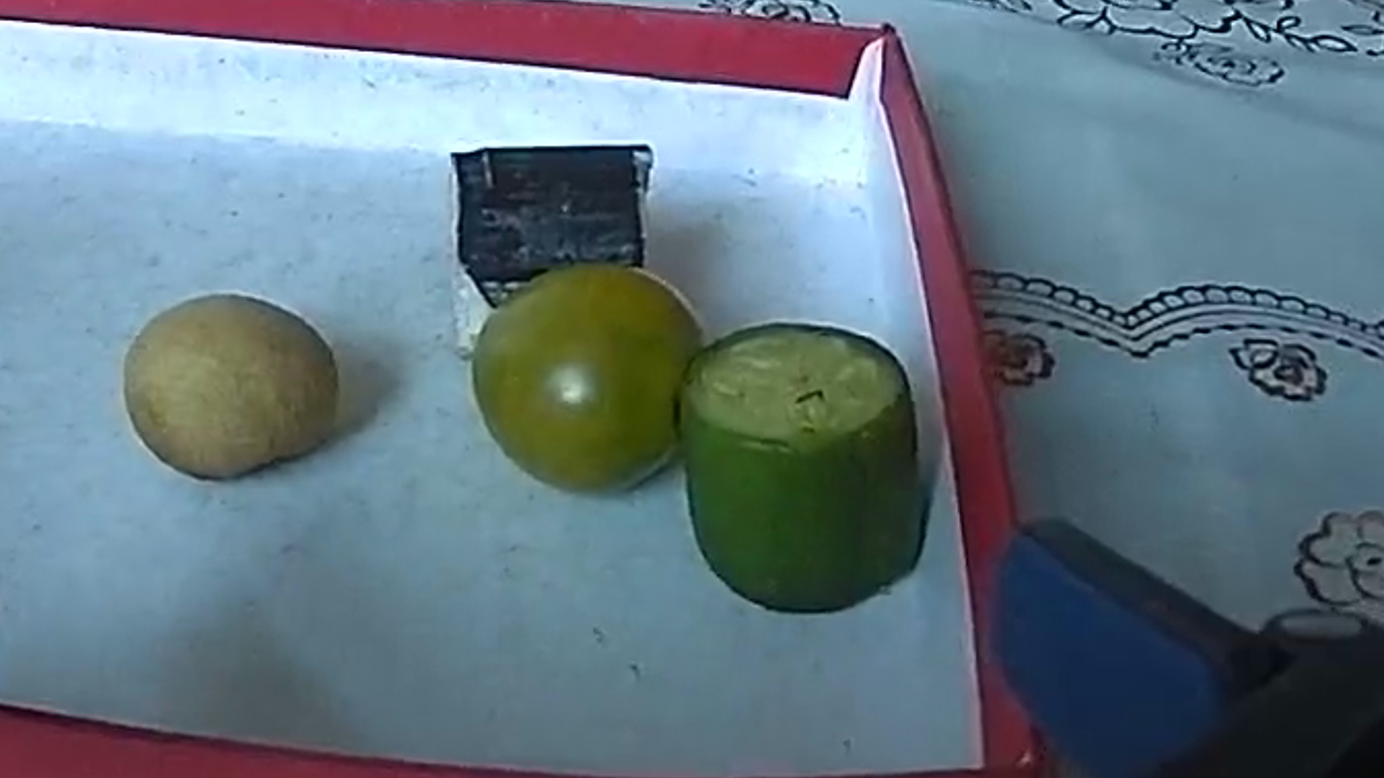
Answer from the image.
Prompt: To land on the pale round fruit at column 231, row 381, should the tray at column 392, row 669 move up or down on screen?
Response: Up.

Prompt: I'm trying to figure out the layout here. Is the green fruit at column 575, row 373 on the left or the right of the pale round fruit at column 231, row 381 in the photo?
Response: Right.

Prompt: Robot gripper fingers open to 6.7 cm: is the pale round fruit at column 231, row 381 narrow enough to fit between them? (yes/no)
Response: Yes.

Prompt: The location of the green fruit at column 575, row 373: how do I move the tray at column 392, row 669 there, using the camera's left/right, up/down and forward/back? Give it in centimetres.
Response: Right 2.5 cm, up 3.7 cm and forward 1.8 cm.

